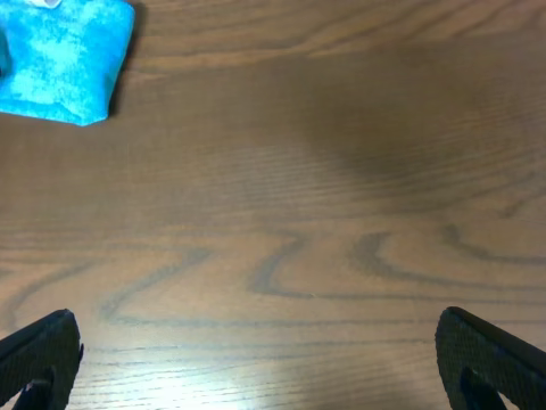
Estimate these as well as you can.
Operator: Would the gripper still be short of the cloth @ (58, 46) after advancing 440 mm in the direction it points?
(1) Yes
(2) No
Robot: (2) No
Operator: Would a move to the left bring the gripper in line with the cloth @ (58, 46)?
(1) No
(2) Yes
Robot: (2) Yes
